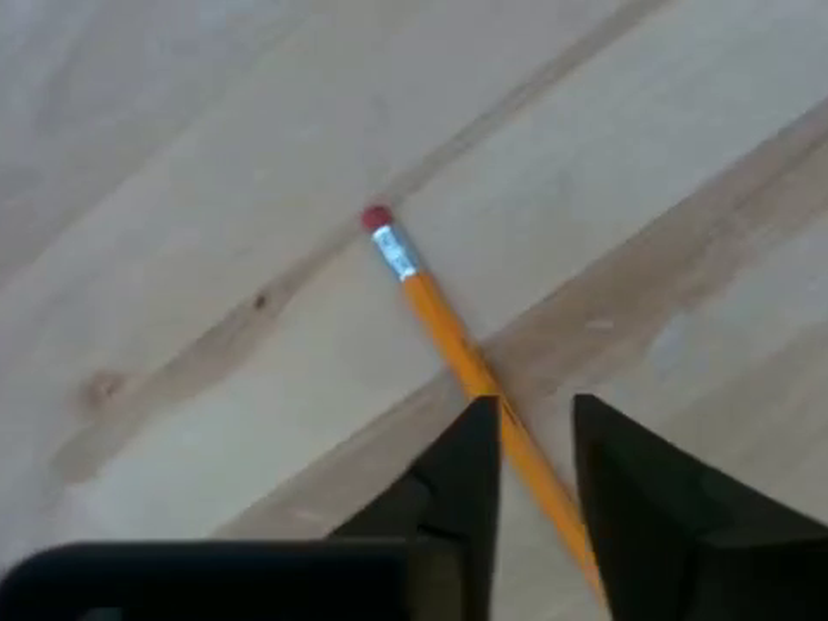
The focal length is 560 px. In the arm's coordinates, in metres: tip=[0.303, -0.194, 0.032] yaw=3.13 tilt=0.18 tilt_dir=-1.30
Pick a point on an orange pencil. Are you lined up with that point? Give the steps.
Orange pencil: pixel (442, 321)
Going straight down, the gripper lands at: (525, 363)
Error right in the picture ≈ -0.021 m
Error up in the picture ≈ 0.011 m
Picture right, in the arm's axes = (cos(yaw), sin(yaw)) = (cos(3.13), sin(3.13)) = (-1.000, 0.012)
Picture up, in the arm's axes = (-sin(yaw), cos(yaw)) = (-0.012, -1.000)
Move = error right × picture right + error up × picture up = -0.021 × (-1.000, 0.012) + 0.011 × (-0.012, -1.000) = (0.021, -0.011) m
Goal = tip + move = (0.303, -0.194) + (0.021, -0.011) = (0.324, -0.205) m
Length of the move = √(0.021² + (-0.011)²) = 0.024 m
Lined up (within 0.02 m)? 0.024 ≥ 0.02, so no
